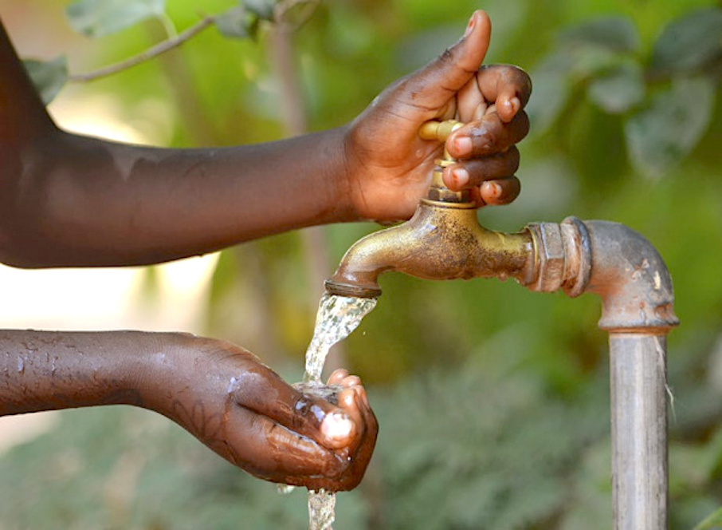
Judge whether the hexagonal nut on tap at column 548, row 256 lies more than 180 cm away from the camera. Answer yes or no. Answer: no
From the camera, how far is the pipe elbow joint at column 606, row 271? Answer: The pipe elbow joint at column 606, row 271 sits about 76.7 cm away.
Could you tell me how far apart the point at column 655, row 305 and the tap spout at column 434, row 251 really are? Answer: My estimate is 10.5 cm.
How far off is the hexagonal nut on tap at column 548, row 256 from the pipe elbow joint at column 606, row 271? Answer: Close to 2.8 cm.
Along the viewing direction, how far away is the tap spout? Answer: Looks like 74.5 cm.
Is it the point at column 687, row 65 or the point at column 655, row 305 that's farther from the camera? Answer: The point at column 687, row 65 sits farther back.
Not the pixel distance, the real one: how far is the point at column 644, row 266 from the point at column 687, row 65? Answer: approx 30.4 cm
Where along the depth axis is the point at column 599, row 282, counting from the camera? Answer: Depth: 77.1 cm.
